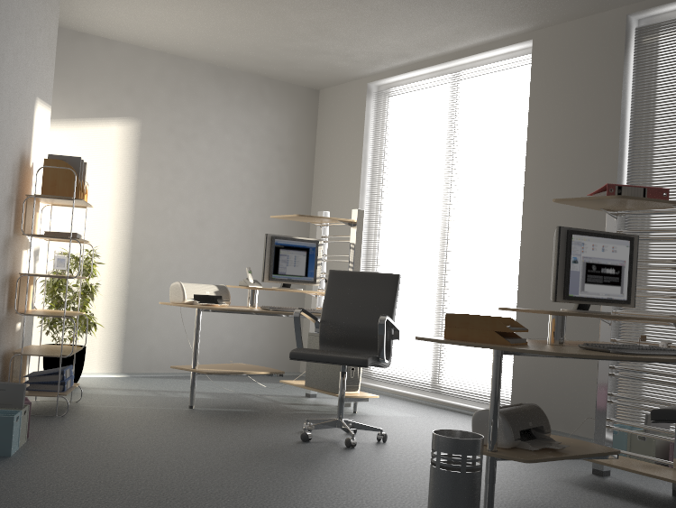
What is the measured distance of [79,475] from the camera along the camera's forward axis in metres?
3.56

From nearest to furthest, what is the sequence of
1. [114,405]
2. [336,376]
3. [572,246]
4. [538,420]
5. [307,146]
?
[538,420]
[572,246]
[114,405]
[336,376]
[307,146]

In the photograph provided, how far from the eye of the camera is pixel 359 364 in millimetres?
4602

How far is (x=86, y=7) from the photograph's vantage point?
6.24m

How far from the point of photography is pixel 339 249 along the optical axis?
7926mm

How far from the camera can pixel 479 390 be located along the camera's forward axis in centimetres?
657

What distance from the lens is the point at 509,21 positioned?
5991 mm

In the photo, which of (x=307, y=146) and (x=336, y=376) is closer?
(x=336, y=376)

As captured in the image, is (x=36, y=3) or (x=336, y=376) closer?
(x=36, y=3)

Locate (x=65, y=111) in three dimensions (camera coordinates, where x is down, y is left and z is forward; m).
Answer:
(-1.23, 2.35, 6.80)

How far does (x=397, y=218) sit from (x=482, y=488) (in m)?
3.77

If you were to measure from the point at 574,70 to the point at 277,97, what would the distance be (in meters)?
3.25

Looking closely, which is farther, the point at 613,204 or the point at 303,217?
the point at 303,217

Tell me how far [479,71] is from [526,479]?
145 inches

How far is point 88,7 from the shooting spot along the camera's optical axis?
20.5ft

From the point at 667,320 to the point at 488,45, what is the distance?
3.29 metres

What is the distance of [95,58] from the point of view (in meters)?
6.96

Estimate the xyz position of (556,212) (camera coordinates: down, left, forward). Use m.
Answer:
(-0.30, -1.59, 5.87)

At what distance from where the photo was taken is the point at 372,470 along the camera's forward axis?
4.14 meters

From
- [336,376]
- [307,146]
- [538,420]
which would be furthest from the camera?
[307,146]

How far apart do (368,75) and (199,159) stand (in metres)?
1.81

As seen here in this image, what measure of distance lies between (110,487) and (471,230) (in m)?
4.15

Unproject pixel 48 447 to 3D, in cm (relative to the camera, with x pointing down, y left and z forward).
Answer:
(100, 150, 409)
